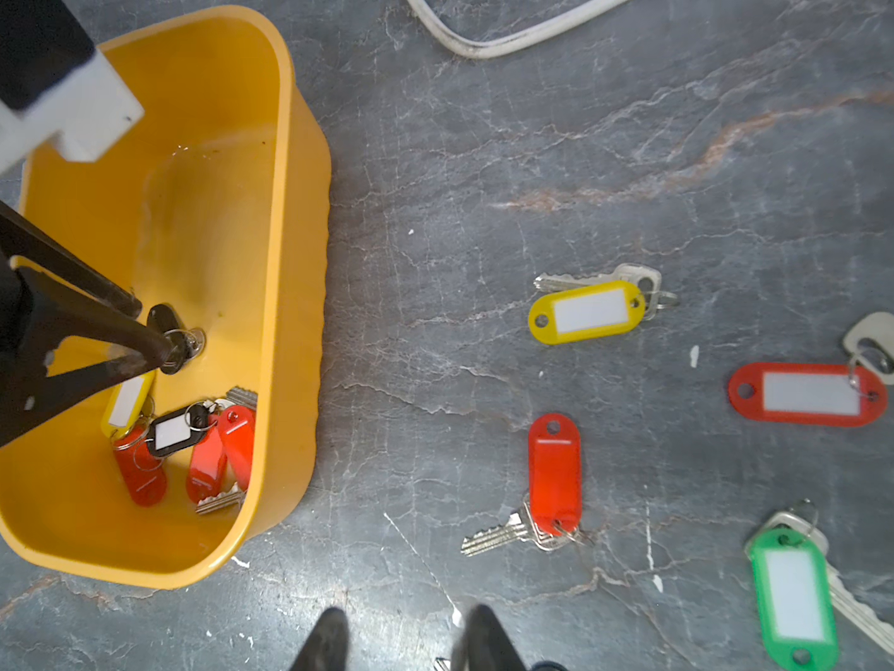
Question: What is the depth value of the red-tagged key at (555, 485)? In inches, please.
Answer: roughly 7.4in

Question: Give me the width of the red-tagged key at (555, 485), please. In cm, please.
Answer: roughly 2.2cm

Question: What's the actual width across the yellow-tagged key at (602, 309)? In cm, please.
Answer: roughly 2.2cm

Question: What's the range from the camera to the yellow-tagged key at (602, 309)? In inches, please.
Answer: roughly 7.5in

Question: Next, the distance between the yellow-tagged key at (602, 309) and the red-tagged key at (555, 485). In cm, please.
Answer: roughly 7.7cm

